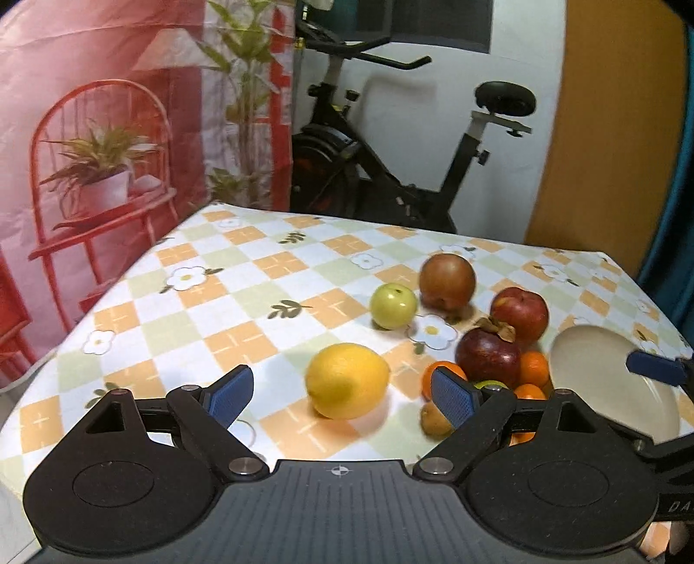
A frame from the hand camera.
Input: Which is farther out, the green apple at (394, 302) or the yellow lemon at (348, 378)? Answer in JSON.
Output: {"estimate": "green apple"}
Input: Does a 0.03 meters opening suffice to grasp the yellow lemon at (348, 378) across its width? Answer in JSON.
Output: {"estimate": false}
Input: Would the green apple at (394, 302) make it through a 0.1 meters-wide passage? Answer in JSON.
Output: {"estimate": true}
